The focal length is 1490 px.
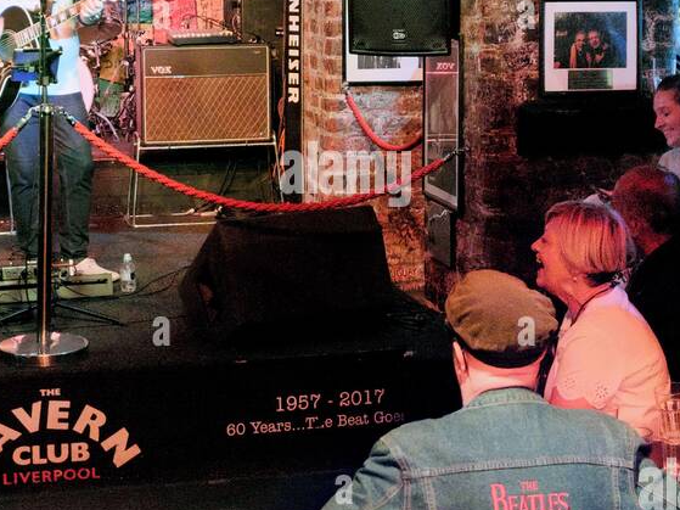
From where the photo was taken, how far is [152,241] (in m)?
8.18

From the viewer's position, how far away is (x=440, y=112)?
7878 millimetres

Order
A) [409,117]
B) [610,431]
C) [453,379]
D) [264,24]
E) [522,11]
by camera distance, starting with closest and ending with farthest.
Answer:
[610,431] → [453,379] → [522,11] → [409,117] → [264,24]

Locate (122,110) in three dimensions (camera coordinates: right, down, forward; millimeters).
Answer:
(-1845, -1227, 12583)

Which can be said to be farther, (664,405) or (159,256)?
(159,256)

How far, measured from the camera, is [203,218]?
9.30 metres

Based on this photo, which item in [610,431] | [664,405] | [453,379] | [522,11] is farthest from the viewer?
[522,11]

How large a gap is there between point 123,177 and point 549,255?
306 inches

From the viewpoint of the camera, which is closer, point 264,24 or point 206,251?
point 206,251

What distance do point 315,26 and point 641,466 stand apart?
7.18 metres

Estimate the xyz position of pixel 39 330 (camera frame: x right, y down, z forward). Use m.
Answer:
(-1.11, 0.28, 5.49)

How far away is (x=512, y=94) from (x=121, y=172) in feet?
15.3

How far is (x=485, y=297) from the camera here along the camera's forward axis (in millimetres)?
2317

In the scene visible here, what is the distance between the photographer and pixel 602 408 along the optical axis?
311 centimetres

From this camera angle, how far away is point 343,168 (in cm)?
884

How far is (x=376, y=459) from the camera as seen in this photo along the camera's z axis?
221 cm

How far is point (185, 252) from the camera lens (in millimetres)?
7762

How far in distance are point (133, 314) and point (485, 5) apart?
7.55ft

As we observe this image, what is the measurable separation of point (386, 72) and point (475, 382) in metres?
6.35

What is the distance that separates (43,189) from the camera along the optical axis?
529cm

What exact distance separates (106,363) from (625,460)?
3345 mm

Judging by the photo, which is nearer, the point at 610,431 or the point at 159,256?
the point at 610,431

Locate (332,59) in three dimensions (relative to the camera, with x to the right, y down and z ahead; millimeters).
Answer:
(-43, -1156, 8756)
